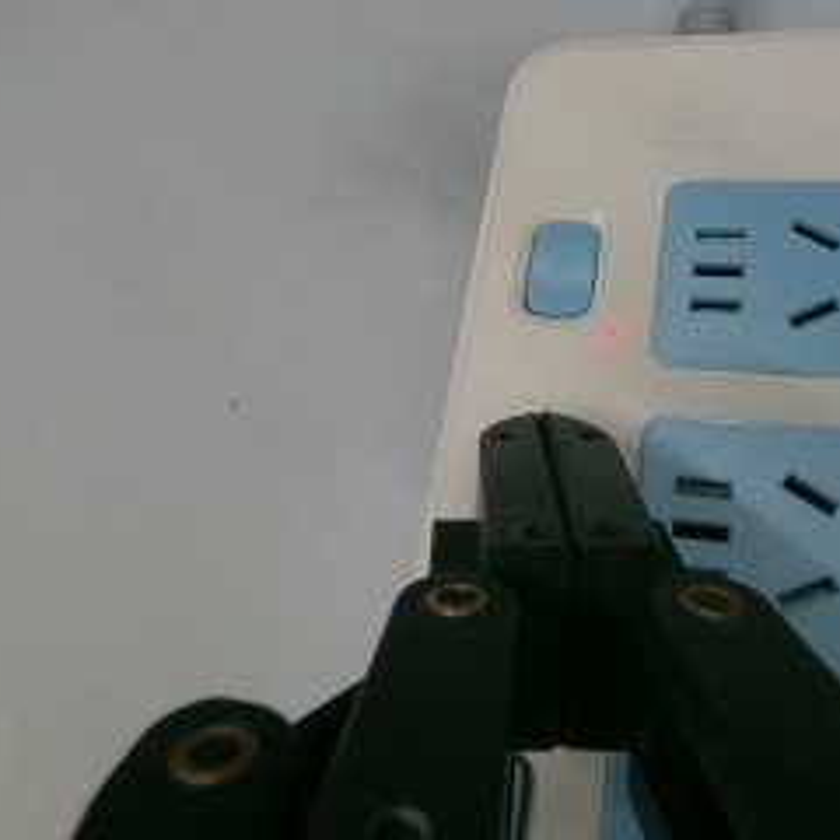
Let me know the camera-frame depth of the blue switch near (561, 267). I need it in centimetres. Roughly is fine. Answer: 13
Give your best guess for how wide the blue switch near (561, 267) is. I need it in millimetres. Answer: 11
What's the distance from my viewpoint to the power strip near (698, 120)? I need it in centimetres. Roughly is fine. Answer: 13
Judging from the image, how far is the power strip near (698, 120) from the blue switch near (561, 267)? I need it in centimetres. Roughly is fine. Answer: 4
